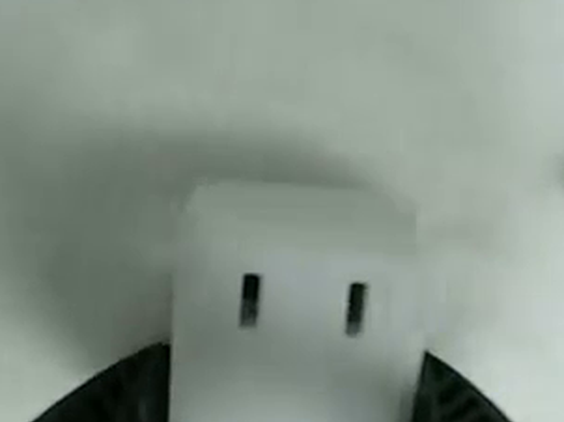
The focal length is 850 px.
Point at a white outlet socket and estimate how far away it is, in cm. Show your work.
Pixel: (294, 359)
Edges: (169, 377), (413, 398)
Size in the image = √((413 - 169)² + (398 - 377)²) = 245 px
Real size ≈ 3.1 cm
Distance = focal length · real size / size in the image = 850 · 3.1 / 245 = 10.8 cm
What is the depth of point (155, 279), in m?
0.117
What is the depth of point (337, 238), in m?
0.101
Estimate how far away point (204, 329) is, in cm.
10.4
